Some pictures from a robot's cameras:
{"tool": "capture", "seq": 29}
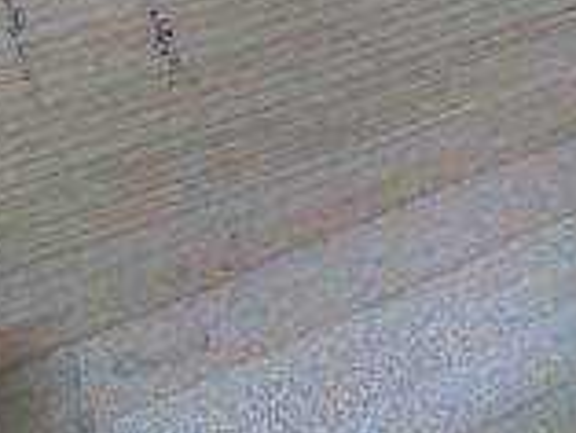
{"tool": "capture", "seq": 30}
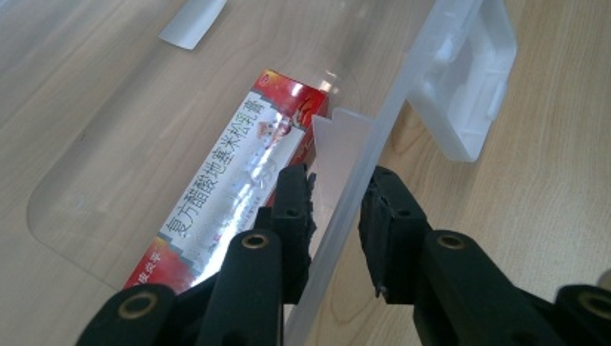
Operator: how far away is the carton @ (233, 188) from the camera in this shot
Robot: It's about 15.9 centimetres away.
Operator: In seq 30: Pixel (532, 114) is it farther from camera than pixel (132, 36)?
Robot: No.
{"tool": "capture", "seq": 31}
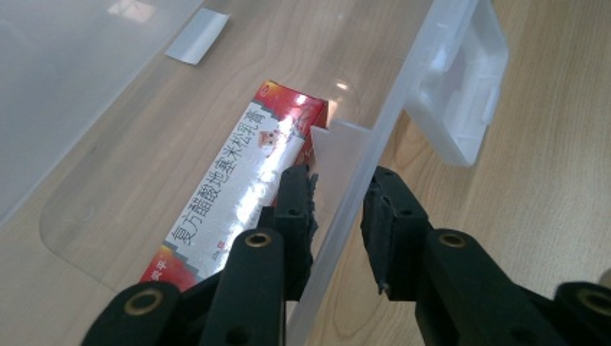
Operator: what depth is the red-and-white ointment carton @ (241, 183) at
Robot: 16.0 centimetres or so.
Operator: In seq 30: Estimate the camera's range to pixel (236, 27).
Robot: Approximately 23.3 centimetres.
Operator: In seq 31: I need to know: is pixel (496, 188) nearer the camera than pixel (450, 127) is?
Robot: No.
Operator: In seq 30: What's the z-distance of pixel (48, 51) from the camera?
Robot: Around 23.2 centimetres.
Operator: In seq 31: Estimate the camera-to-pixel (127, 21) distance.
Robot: About 24.2 centimetres.
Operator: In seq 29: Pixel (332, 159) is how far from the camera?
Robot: It's about 11.4 centimetres away.
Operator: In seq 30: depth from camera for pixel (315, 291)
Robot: Roughly 8.2 centimetres.
